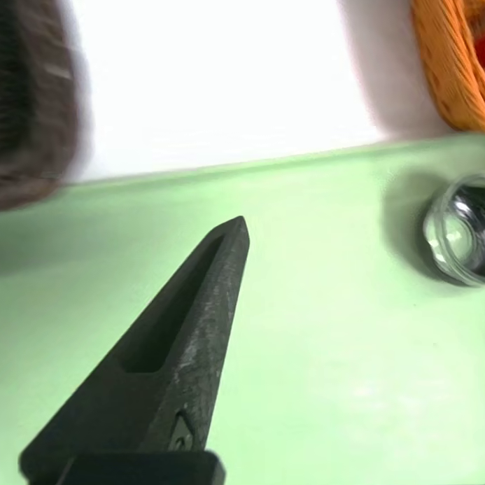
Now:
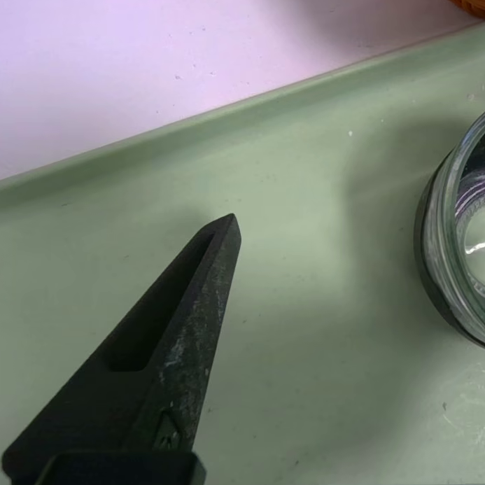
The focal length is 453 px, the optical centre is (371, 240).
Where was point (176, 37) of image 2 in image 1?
[313, 110]
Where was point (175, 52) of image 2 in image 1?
[313, 117]
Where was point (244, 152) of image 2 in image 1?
[341, 173]
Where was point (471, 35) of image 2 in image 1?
[449, 138]
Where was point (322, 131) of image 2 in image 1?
[377, 170]
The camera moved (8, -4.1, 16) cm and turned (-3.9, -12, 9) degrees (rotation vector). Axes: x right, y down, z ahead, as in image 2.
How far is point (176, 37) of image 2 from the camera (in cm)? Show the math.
In image 1: (313, 110)
Lens distortion: small
Corrected for the turn = (313, 110) rotated by (3.9, 12, -9) degrees = (385, 81)
Disparity in x = 385 − 176 = 209 px
Pixels from centre = 385 − 371 = 14 px
Depth = (focal length × move right − pixels from centre × move ahead) / disparity = (453 × 8 − 14 × 16) / 209 = (3624 − 224) / 209 = 3400 / 209 = 16.3 cm
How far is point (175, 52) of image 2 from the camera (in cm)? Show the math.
In image 1: (313, 117)
Lens distortion: small
Corrected for the turn = (313, 117) rotated by (3.9, 12, -9) degrees = (387, 88)
Disparity in x = 387 − 175 = 212 px
Pixels from centre = 387 − 371 = 16 px
Depth = (focal length × move right − pixels from centre × move ahead) / disparity = (453 × 8 − 16 × 16) / 212 = (3624 − 256) / 212 = 3368 / 212 = 15.9 cm
